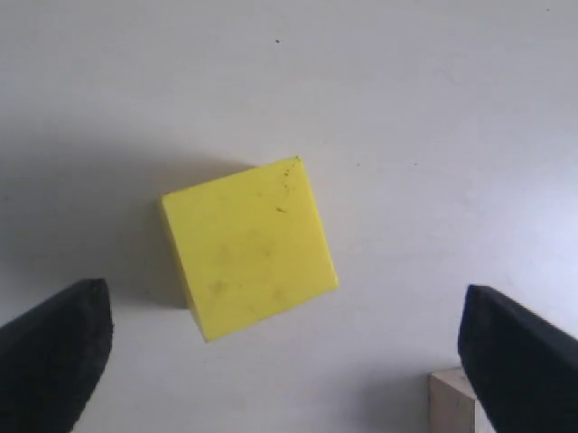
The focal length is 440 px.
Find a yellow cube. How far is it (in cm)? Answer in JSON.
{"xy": [246, 230], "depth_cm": 17.5}
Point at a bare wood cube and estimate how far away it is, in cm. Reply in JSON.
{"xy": [456, 410], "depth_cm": 24.9}
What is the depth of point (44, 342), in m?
0.09
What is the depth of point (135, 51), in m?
0.22
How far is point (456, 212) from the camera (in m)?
0.28
